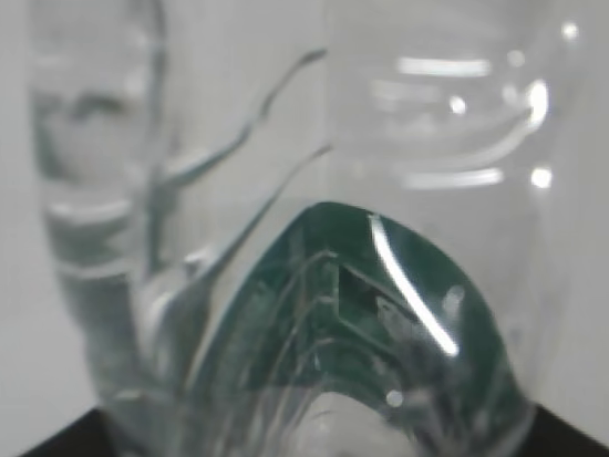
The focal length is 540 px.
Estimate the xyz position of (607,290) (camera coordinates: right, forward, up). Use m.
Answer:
(0.150, 0.269, -0.031)

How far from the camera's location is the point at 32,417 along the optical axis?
29.9 centimetres

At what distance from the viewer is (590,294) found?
0.888 ft

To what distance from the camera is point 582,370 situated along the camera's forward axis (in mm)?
269

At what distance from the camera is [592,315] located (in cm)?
26.9

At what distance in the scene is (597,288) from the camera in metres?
0.270

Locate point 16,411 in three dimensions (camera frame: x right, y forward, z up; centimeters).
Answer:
(-15.5, 30.0, -9.8)

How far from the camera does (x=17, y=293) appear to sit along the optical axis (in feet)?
0.976

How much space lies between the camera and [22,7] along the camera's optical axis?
0.971ft

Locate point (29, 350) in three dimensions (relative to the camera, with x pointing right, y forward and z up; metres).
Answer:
(-0.148, 0.298, -0.065)

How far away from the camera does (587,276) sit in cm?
27.2

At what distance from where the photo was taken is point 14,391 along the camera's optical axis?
0.982 feet
